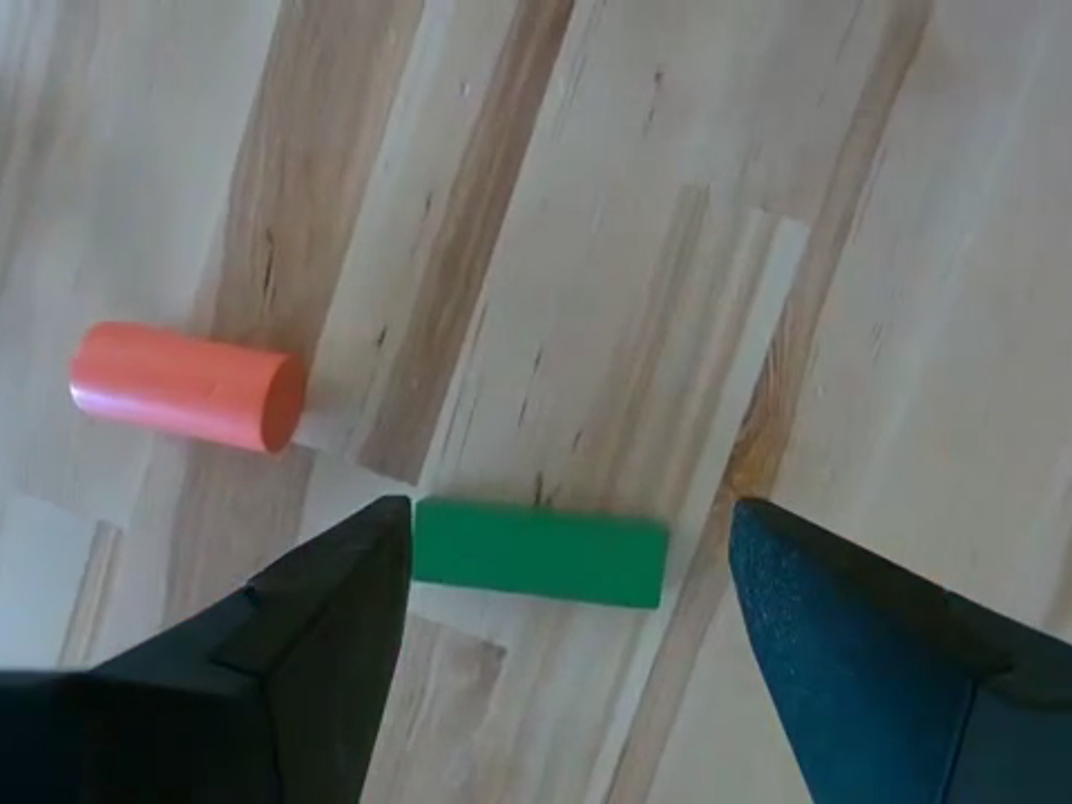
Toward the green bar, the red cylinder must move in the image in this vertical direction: down.
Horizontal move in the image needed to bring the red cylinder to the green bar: right.
